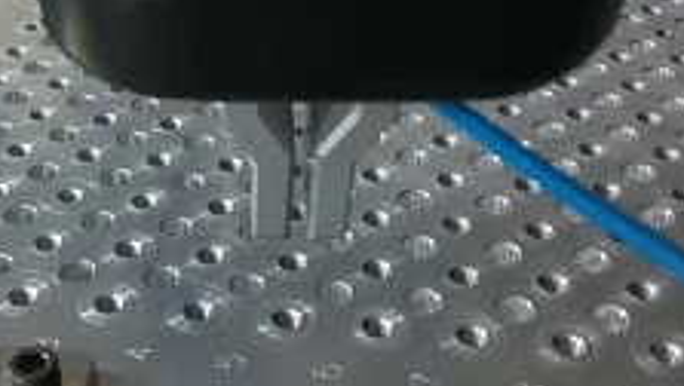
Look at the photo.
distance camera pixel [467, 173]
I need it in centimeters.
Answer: Its depth is about 25.9 centimeters.
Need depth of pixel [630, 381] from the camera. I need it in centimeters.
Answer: I'd estimate 20.0 centimeters.
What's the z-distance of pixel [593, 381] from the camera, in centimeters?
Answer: Close to 19.9 centimeters.
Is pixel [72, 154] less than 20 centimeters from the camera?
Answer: no
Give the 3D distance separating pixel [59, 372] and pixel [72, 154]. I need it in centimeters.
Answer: ~8.8 centimeters
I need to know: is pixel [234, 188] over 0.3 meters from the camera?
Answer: no
